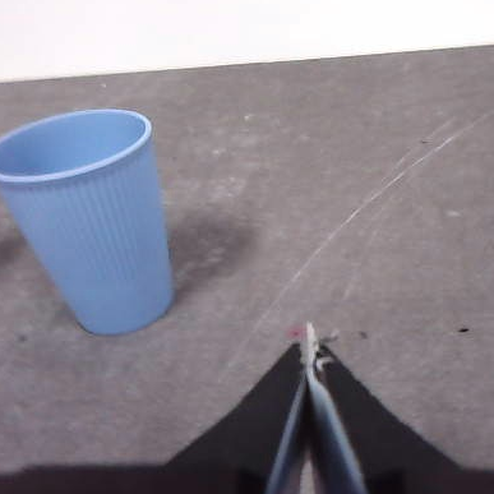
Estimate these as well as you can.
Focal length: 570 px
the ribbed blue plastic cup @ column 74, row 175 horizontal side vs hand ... left
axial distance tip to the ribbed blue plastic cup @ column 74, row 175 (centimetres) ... 14
